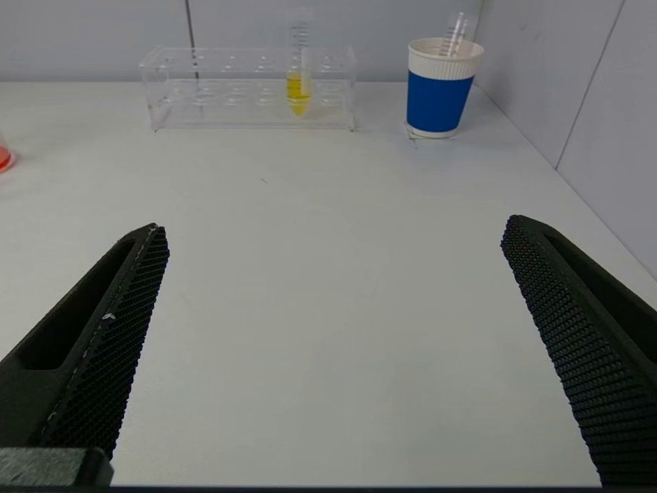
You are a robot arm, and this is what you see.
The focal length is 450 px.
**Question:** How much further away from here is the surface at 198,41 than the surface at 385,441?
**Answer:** Looks like 40.5 centimeters.

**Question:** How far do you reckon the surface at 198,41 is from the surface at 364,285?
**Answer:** It comes to 49.6 centimeters.

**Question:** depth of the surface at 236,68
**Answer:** 65.5 centimeters or so.

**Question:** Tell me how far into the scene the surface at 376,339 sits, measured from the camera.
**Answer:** About 27.8 centimeters.

